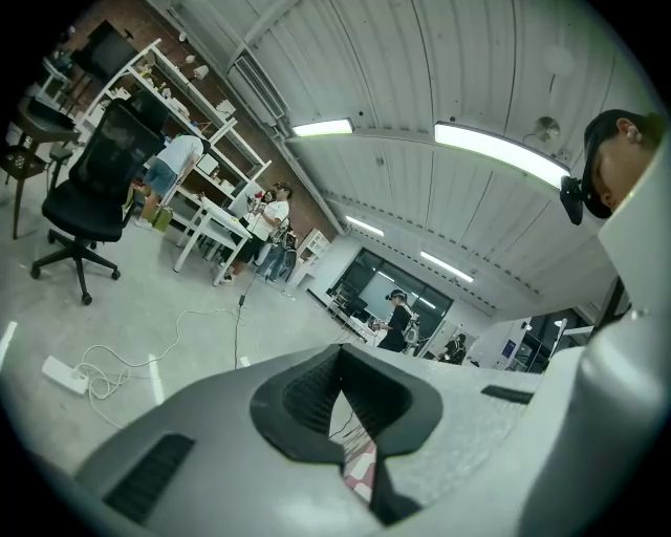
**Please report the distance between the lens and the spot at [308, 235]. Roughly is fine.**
5.3 m

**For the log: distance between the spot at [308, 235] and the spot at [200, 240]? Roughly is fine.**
3.3 m

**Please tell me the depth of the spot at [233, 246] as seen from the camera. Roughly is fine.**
1.8 m

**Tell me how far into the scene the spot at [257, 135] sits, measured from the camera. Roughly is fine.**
2.7 m

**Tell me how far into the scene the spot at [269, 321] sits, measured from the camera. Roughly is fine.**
2.1 m

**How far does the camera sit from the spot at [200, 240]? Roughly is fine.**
2.4 m

